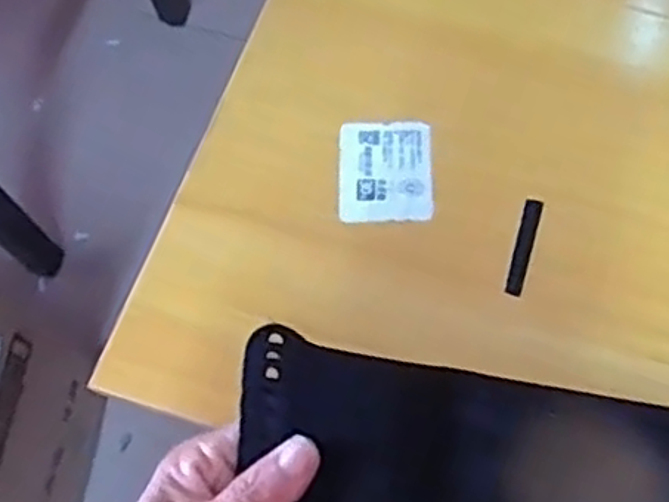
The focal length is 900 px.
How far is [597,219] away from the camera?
46.6 cm

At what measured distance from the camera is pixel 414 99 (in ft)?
1.685

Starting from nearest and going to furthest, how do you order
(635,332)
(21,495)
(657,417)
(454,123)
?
(657,417)
(635,332)
(454,123)
(21,495)

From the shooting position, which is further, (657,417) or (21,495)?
(21,495)

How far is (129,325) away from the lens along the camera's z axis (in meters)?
0.464

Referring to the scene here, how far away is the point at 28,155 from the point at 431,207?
75.6 centimetres

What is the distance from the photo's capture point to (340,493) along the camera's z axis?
0.330 metres

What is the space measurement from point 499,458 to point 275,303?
16.7cm

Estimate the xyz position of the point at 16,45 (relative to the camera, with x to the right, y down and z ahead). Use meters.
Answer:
(-0.383, -0.251, 1.129)

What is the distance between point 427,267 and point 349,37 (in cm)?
15.3

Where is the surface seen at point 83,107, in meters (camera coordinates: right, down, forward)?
(-0.316, -0.184, 1.176)

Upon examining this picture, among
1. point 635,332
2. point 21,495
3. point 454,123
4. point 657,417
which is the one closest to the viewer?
point 657,417

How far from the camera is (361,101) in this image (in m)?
0.514

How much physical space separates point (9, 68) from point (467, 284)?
84.1 cm

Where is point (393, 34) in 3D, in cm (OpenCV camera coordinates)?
(3.5, -12.8, 52.9)

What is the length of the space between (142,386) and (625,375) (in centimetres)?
23.7

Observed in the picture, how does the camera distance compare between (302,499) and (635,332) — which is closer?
(302,499)

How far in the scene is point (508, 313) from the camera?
45.3 cm

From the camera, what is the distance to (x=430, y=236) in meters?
0.471

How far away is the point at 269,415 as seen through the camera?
1.117 feet

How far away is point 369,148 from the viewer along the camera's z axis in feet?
1.611

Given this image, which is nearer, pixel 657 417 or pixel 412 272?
pixel 657 417

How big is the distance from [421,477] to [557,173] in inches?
8.40
